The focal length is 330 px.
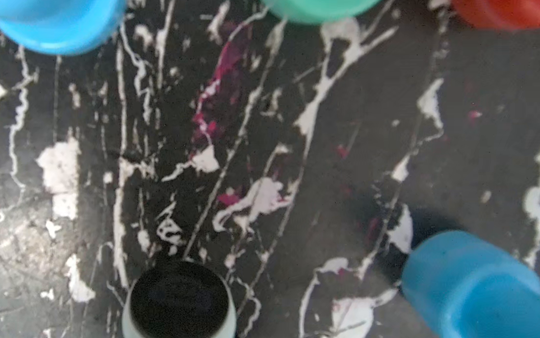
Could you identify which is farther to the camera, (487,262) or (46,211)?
(487,262)

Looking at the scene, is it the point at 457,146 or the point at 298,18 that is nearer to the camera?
the point at 298,18

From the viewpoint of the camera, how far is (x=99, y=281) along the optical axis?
0.250 feet

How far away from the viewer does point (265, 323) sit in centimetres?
9.5

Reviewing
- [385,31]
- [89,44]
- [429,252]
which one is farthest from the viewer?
[429,252]

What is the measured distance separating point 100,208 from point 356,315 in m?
0.075

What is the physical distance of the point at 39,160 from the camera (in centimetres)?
6.3

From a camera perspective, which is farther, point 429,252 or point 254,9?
point 429,252

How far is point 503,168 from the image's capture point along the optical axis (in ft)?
0.332

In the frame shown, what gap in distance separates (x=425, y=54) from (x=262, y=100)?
0.038 metres

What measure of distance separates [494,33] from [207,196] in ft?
0.239

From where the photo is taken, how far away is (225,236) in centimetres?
8.3

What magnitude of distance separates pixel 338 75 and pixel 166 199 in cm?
4.7

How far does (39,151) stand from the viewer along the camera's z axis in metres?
0.062

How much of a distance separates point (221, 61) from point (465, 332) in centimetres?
8.0

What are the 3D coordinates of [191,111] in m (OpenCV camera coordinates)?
(-0.018, -0.012, 0.071)

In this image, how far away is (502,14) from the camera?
78 millimetres

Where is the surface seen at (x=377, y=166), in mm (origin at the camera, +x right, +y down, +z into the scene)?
(24, -1, 90)

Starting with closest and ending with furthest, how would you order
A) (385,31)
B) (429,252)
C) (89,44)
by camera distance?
1. (89,44)
2. (385,31)
3. (429,252)

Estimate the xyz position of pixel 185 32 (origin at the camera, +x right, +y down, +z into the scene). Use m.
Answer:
(-0.018, -0.027, 0.065)

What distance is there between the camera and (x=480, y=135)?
0.096 metres

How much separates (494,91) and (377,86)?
29mm

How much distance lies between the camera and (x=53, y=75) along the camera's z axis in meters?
0.059
